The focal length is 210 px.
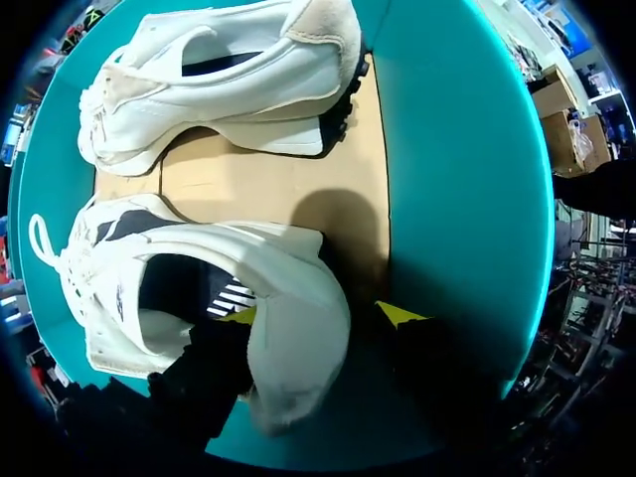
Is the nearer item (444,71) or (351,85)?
(444,71)

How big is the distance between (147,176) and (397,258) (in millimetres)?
244

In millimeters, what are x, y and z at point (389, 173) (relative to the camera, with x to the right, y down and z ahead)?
(56, -45, 160)

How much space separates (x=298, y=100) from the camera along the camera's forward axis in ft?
0.31

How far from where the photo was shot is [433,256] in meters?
0.10

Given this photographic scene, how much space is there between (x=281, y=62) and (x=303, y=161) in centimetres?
9.5

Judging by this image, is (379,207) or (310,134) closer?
(310,134)

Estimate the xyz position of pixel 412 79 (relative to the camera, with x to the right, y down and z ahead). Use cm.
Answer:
(5.8, -9.3, 9.8)

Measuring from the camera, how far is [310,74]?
0.08 m

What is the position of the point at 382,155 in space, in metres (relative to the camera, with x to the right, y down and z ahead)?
(0.051, -0.062, 0.163)

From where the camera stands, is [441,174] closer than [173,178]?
Yes

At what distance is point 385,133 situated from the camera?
0.523ft

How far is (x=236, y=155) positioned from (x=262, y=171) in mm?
29

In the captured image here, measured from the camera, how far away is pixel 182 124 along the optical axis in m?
0.11

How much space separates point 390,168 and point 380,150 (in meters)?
0.02

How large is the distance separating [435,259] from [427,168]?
0.163 feet

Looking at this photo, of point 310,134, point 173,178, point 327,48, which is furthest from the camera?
point 173,178

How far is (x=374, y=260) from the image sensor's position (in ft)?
0.54

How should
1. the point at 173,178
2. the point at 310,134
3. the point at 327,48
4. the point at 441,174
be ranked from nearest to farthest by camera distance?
the point at 327,48, the point at 441,174, the point at 310,134, the point at 173,178

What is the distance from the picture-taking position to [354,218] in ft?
0.54

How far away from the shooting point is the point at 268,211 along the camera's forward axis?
0.16m

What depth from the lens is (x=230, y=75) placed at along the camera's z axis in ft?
0.22
